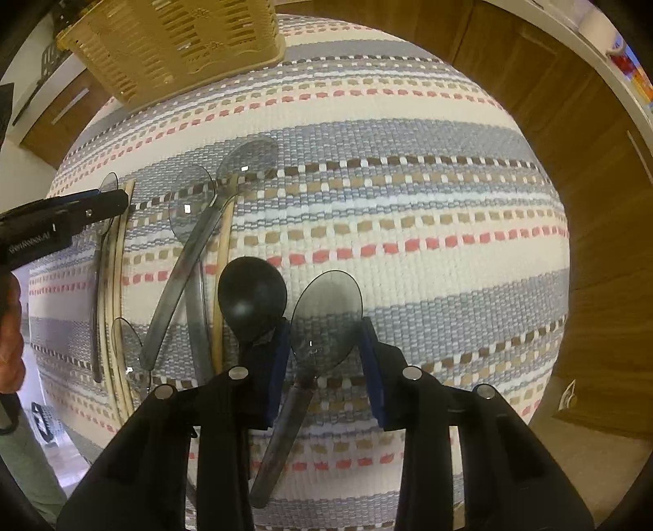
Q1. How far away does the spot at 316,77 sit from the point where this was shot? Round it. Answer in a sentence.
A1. The spot at 316,77 lies at roughly 16 cm from the camera.

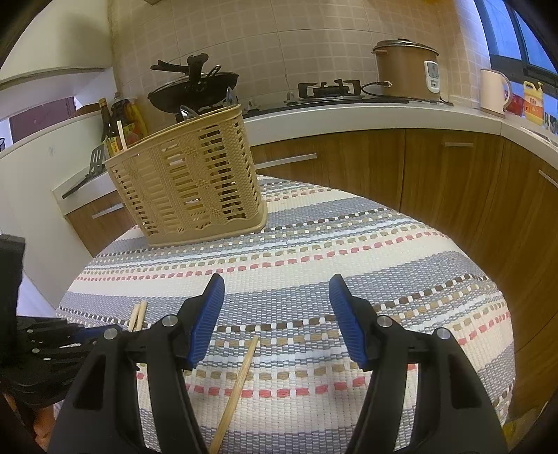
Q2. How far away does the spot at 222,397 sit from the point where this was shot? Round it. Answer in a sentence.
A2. The spot at 222,397 lies at roughly 11 cm from the camera.

